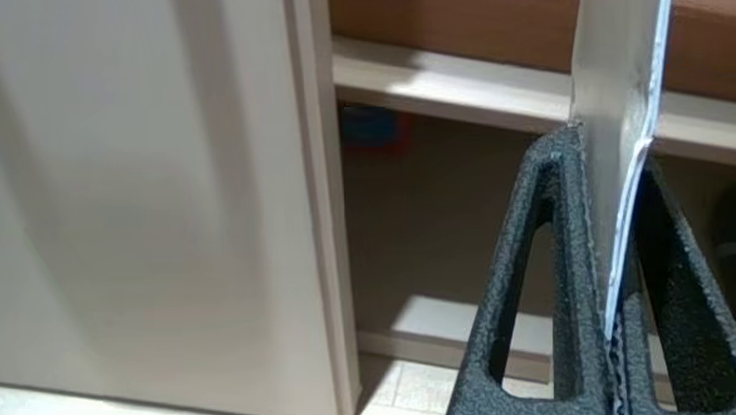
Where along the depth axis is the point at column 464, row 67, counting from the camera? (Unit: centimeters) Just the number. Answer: 69.0
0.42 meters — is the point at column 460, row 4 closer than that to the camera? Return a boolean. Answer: false
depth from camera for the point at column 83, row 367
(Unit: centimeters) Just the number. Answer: 92.0
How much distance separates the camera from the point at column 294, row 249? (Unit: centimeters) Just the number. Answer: 70.1
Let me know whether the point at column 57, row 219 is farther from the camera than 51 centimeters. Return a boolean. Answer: true
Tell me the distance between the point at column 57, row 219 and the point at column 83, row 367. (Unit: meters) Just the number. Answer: 0.249
